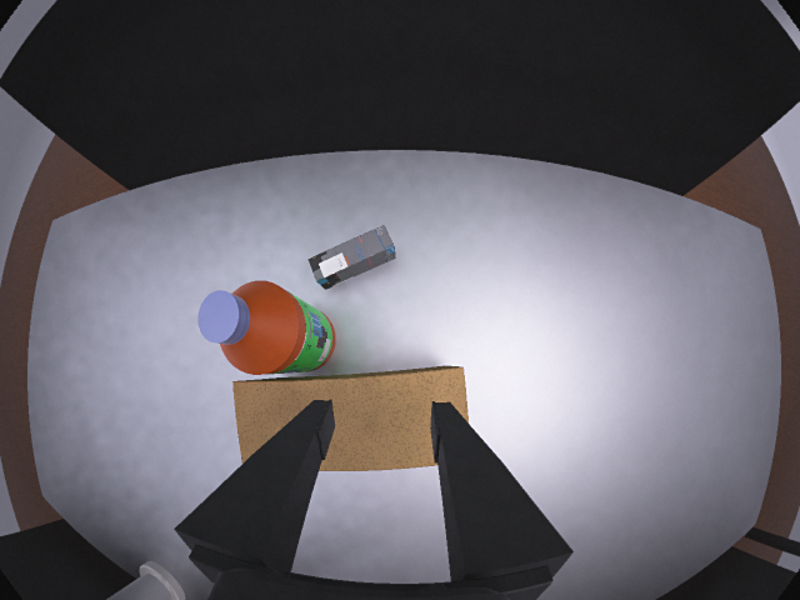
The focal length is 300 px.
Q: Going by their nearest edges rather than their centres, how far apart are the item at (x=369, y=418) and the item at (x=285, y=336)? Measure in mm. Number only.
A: 5
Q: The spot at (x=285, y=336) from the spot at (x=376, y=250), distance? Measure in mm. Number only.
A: 128
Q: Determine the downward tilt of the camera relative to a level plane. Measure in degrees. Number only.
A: 78
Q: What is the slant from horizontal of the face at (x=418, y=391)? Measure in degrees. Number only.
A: 0
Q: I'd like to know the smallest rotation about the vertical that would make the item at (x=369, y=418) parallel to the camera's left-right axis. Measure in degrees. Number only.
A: 5
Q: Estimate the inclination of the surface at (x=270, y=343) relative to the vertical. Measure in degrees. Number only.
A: 34
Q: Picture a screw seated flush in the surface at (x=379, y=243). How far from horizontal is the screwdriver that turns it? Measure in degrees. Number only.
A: 89
